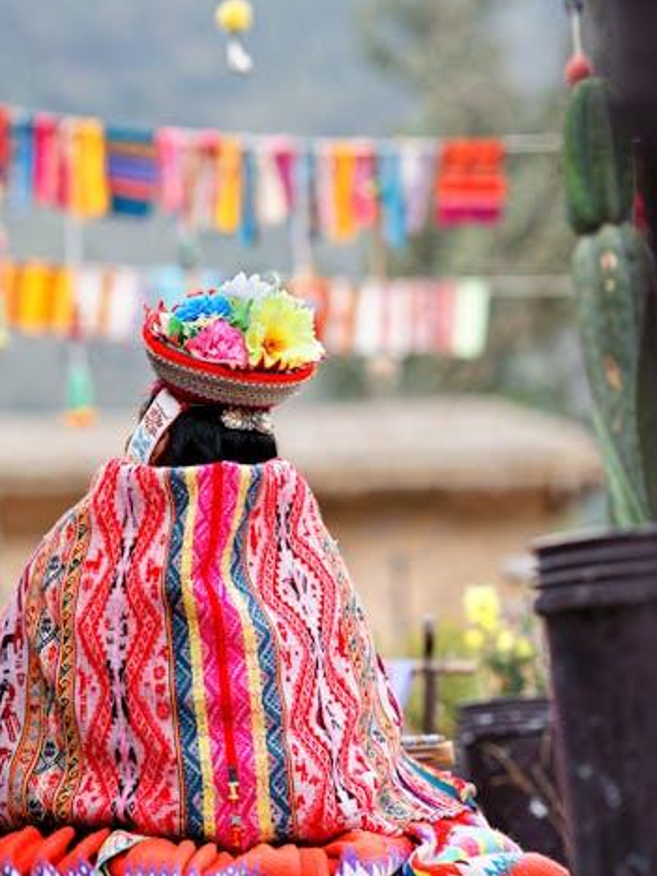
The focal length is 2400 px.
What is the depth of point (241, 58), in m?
10.125
